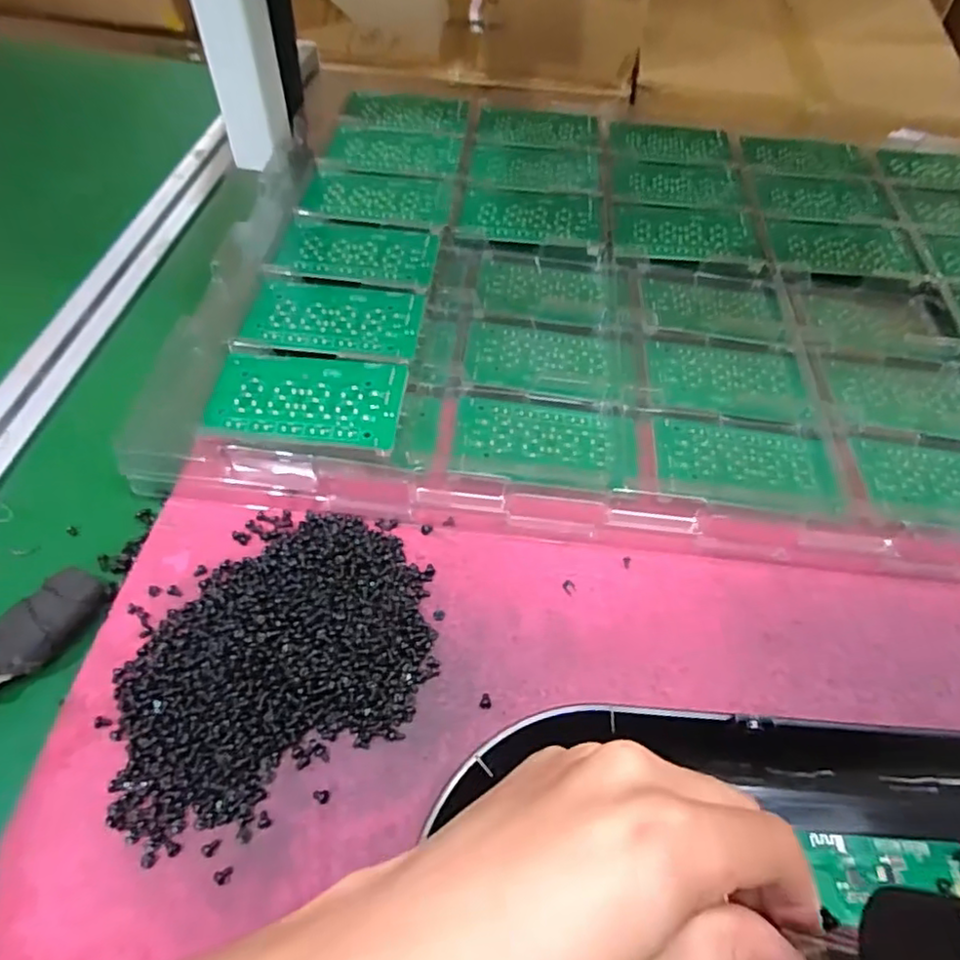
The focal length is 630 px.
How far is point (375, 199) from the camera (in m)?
0.479
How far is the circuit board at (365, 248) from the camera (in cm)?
43.9
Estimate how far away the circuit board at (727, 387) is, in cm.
40.2
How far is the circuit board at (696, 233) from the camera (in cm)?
48.2
